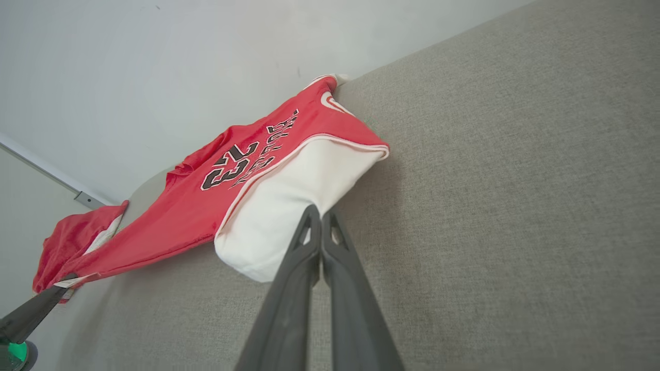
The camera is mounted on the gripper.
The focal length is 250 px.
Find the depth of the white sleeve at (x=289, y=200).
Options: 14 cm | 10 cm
14 cm
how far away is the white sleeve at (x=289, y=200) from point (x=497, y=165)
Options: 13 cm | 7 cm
13 cm
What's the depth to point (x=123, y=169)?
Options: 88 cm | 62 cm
88 cm
